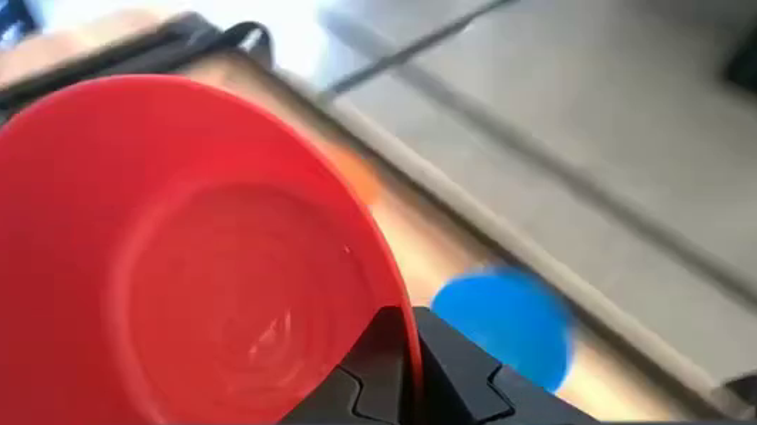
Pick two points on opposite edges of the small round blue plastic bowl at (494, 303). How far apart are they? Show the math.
Real size ~ 11.0 cm
Edge pixels: (459, 276), (571, 359)
Size in pixels = sqrt((571 - 459)**2 + (359 - 276)**2) = 139 px
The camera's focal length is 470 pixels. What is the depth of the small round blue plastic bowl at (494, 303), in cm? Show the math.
Distance = focal length * real size / size in pixels = 470 * 11.0 / 139 = 37.2 cm
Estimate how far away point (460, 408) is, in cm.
6.9
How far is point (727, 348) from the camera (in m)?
1.405
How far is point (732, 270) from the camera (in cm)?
156.9
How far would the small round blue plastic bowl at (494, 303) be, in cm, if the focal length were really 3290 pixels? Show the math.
Distance = focal length * real size / size in pixels = 3290 * 11.0 / 139 = 260.4 cm
